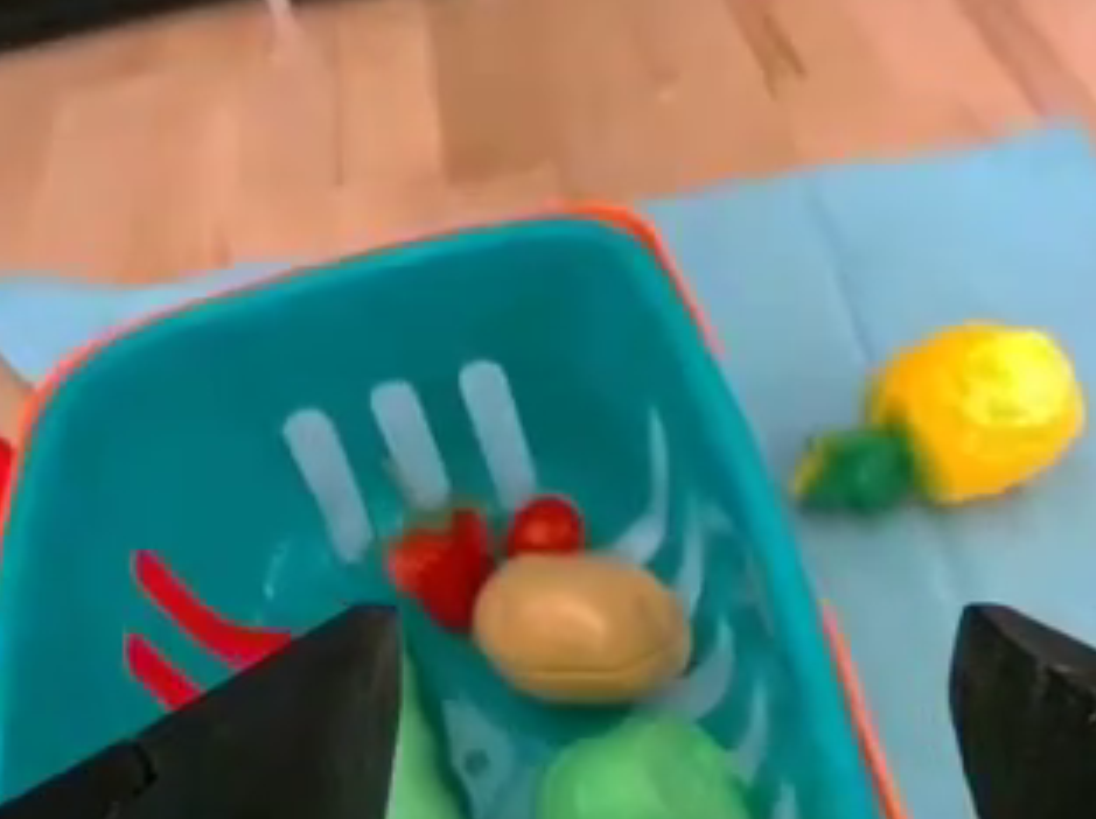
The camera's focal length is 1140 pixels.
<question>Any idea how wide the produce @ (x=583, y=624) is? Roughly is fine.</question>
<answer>~0.04 meters.</answer>
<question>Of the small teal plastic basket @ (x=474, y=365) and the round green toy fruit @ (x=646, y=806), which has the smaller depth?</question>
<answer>The round green toy fruit.</answer>
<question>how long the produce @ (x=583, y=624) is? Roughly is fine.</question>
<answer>~0.06 meters.</answer>
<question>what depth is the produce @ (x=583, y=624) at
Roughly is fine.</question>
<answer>~0.29 meters.</answer>
